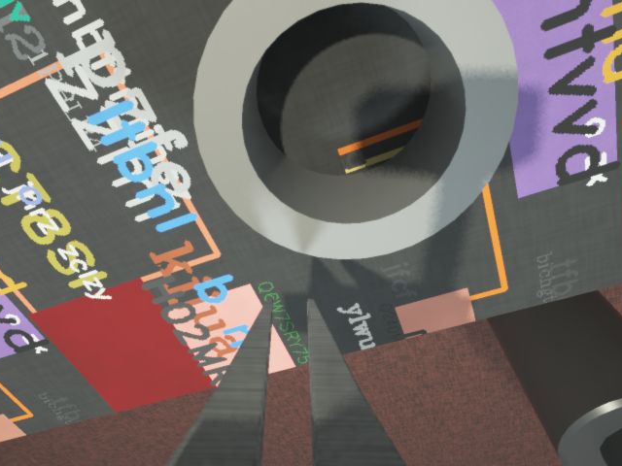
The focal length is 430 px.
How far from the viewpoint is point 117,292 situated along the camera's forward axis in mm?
246

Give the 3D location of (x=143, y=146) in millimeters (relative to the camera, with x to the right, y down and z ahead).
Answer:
(-80, -41, 201)

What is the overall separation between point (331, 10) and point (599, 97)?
0.398 feet

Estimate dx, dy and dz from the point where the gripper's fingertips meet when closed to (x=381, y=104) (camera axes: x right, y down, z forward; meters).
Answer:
(0.039, -0.083, 0.035)

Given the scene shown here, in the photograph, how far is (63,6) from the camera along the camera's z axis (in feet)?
0.562

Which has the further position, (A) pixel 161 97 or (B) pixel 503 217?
(B) pixel 503 217

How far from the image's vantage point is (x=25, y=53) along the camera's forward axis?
18.0cm

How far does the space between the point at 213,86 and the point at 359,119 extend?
77mm

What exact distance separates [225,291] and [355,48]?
0.476 feet

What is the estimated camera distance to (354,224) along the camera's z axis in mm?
169

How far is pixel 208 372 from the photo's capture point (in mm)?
279

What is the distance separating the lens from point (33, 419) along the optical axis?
0.305 meters

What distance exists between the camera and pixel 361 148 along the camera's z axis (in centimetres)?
20.3

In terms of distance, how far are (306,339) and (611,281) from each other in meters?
0.172

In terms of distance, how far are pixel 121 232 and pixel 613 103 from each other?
24.1 centimetres

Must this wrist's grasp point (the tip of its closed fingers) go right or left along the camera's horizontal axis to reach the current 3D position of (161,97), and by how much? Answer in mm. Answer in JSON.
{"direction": "left", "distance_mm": 59}

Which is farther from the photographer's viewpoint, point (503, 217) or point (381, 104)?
point (503, 217)

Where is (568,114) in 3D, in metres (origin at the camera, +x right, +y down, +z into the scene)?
(0.113, -0.052, 0.196)

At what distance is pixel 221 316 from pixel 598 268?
210 millimetres

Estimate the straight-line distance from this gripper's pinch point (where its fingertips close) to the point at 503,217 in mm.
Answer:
127

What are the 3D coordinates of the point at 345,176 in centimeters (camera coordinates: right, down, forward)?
(1.6, -2.7, 20.9)

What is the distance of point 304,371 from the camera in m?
1.144

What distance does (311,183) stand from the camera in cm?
19.6
